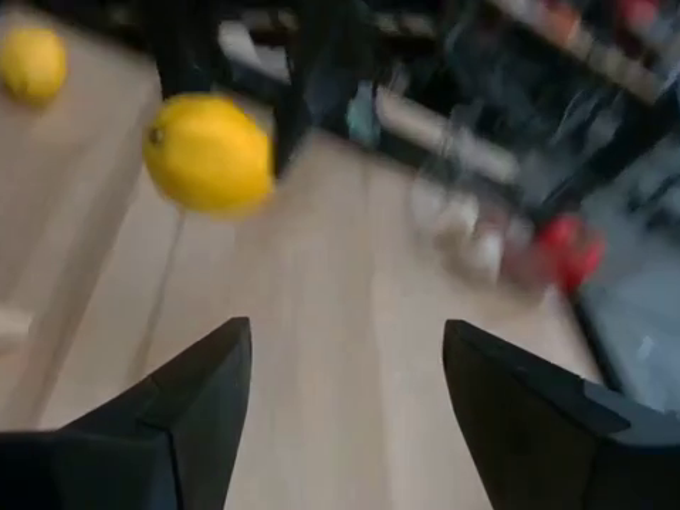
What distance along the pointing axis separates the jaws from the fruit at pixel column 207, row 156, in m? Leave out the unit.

0.084

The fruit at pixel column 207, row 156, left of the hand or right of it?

left

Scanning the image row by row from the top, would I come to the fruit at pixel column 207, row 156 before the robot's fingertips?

yes

